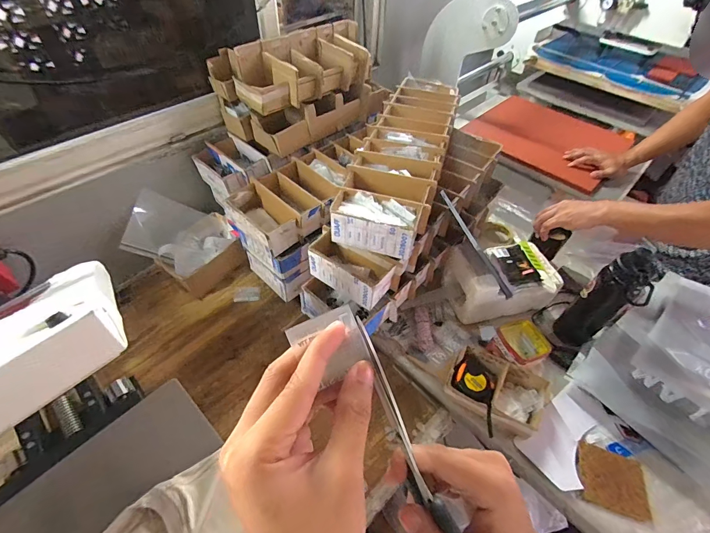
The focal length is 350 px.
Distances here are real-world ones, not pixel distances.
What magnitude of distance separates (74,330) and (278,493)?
214mm

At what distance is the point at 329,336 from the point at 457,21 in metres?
1.291

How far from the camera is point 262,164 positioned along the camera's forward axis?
34.21 inches

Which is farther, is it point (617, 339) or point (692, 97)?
point (692, 97)

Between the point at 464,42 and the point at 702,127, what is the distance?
69.9 centimetres

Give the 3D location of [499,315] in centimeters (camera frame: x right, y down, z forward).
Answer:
(33.3, 11.2, 81.2)

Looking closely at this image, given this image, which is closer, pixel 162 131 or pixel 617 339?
pixel 617 339

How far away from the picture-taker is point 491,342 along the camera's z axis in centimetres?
77.7

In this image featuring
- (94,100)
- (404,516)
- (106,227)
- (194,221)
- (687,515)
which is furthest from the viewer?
(94,100)

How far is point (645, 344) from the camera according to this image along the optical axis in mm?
717

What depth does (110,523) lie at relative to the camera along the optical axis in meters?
0.501

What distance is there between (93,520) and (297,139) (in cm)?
79.1

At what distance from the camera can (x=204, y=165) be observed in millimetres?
865

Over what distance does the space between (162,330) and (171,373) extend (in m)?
0.118

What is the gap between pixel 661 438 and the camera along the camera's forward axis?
65.6 cm

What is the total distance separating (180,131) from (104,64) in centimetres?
55.3

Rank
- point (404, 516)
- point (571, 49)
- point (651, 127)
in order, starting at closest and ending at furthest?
point (404, 516), point (651, 127), point (571, 49)

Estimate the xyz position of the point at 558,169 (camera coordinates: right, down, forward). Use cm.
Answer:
(64.4, -30.7, 111.3)

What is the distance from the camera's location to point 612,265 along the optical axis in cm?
67.7

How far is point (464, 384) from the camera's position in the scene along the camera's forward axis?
698 millimetres

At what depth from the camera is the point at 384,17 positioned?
1.124m

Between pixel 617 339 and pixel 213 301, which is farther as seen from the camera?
pixel 213 301

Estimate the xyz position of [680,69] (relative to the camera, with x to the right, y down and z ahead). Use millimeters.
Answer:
(1131, -686, 1224)
